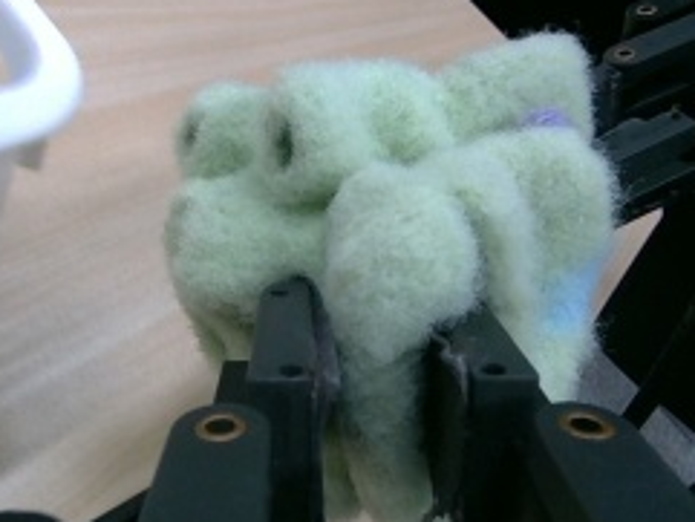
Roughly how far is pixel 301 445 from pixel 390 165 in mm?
45

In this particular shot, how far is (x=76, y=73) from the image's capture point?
109 mm

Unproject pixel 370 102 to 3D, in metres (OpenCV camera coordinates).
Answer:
(0.004, -0.026, 0.103)

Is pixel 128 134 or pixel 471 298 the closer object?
pixel 471 298

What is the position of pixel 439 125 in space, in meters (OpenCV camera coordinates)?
(0.016, -0.023, 0.110)

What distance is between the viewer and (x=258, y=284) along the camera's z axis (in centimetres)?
10.2

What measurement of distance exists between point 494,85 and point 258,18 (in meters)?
0.215

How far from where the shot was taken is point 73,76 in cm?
10.8

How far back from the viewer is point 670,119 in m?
0.150

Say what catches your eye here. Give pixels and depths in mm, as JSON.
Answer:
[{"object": "cloth", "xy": [382, 246], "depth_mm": 87}]

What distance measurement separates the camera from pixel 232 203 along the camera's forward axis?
0.107 metres

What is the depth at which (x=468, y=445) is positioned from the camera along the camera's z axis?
0.245 ft

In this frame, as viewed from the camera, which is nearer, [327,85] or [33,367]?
[327,85]

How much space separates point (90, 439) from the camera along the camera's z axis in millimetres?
156

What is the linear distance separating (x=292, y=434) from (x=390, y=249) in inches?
1.10

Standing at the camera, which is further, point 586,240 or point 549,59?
point 549,59

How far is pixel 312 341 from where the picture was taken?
3.28 inches

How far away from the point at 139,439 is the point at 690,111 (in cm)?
17.5
